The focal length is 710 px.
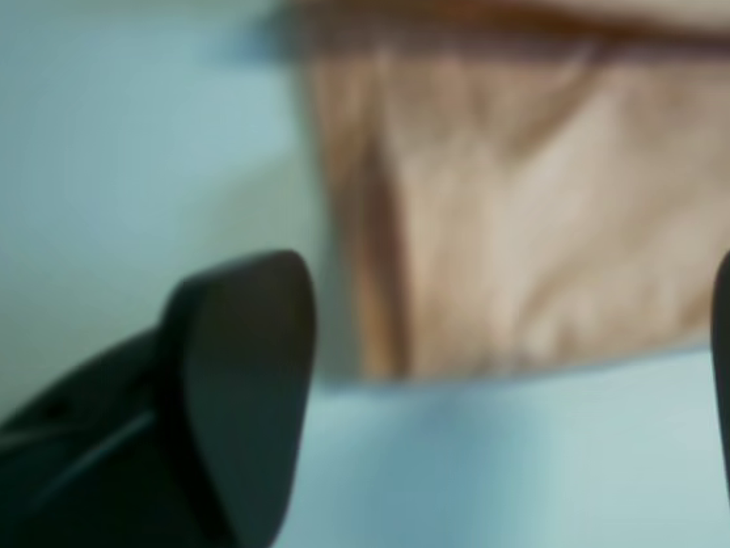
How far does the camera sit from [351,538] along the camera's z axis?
16.5 centimetres

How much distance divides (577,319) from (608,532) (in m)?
0.051

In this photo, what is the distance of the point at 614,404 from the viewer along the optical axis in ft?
0.526

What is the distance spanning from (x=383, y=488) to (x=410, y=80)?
0.329 ft

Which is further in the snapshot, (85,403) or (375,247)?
(375,247)

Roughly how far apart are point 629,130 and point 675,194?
0.020 m

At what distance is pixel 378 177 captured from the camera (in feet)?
0.592

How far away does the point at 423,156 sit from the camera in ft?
0.590

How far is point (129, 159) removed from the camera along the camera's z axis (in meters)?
0.192

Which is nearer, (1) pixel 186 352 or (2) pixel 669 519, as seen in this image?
(1) pixel 186 352

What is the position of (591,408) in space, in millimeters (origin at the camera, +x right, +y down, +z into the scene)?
(54, 32, 161)

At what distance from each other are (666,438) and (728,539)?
0.090 ft

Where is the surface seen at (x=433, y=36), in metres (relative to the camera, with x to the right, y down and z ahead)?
(0.018, -0.060, 0.187)

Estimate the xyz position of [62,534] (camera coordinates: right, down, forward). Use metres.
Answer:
(-0.027, 0.024, 0.072)

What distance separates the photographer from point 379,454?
0.552 ft

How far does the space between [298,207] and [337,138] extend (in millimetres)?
20

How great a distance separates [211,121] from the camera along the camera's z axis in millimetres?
191

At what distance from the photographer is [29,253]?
19.1 centimetres

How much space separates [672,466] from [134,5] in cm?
17.5

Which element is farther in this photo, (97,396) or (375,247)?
(375,247)

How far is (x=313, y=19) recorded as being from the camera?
0.194 metres

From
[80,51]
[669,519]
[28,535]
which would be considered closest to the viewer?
[28,535]

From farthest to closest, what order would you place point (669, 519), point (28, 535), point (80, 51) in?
point (80, 51)
point (669, 519)
point (28, 535)
